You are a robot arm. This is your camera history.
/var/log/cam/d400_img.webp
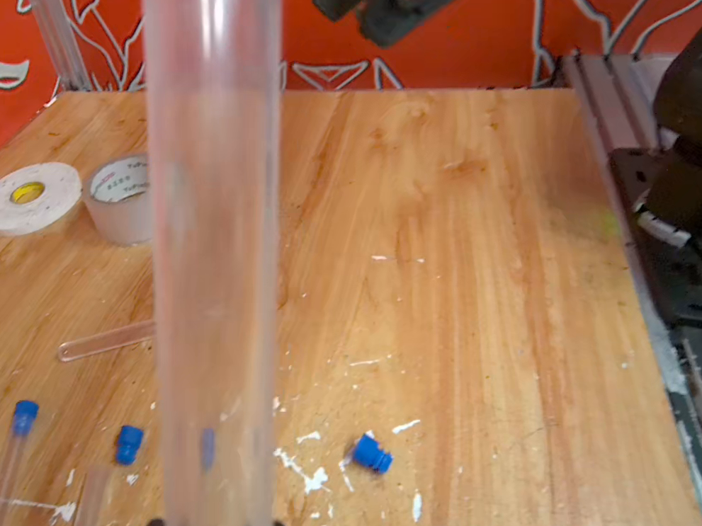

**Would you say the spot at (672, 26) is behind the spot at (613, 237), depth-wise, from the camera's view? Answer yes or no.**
yes

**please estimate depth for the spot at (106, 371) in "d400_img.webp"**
332 millimetres

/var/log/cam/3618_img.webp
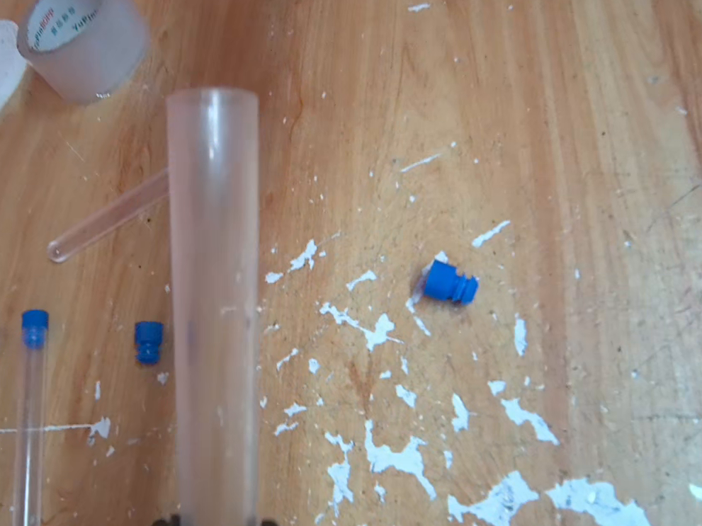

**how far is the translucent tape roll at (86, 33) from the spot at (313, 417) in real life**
294 millimetres

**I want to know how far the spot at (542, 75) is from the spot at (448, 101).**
44 millimetres

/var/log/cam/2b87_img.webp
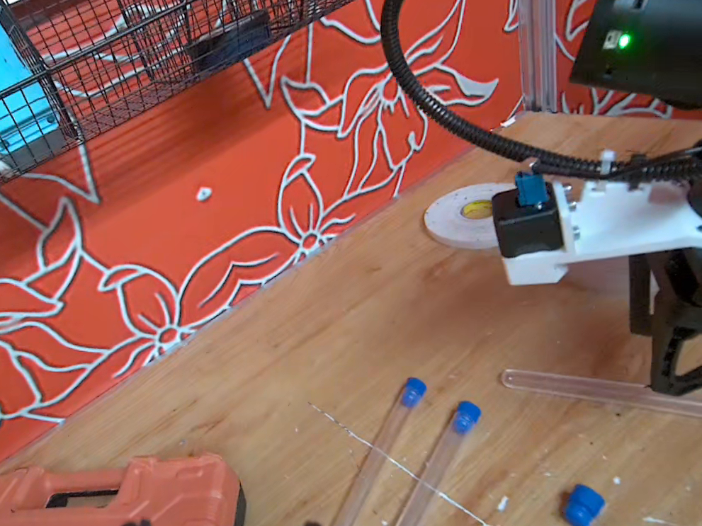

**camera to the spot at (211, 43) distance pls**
380 millimetres

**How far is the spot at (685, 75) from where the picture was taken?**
243 millimetres

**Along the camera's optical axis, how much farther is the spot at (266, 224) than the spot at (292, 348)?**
122 millimetres

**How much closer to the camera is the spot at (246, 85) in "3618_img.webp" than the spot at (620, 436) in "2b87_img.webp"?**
53 millimetres

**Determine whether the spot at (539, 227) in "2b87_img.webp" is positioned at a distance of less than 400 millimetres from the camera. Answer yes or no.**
yes

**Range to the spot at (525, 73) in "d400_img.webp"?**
703 millimetres

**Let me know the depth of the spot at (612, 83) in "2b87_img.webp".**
252 millimetres

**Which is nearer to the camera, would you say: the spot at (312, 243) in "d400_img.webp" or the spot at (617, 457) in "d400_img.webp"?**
the spot at (617, 457) in "d400_img.webp"

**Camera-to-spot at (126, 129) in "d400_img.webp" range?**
599 millimetres

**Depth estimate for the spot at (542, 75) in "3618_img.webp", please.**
277 millimetres

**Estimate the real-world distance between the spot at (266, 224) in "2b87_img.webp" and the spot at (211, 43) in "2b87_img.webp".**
273 millimetres

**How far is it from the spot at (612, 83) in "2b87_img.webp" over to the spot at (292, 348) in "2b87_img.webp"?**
345 millimetres

